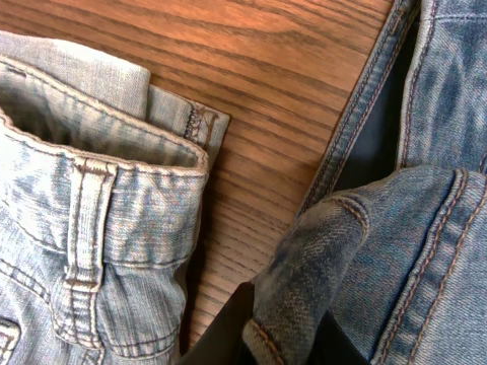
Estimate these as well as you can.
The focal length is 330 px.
In the pointing direction, the distance still to close between the jaws and the denim @ <79, 180> is 2.4 cm.
Straight-line range from the fingertips to the waistband @ <27, 168>: 9.0 cm.
The in-plane displacement between the gripper axis and the denim @ <79, 180> amounts to 6.3 cm left and 2.7 cm up.
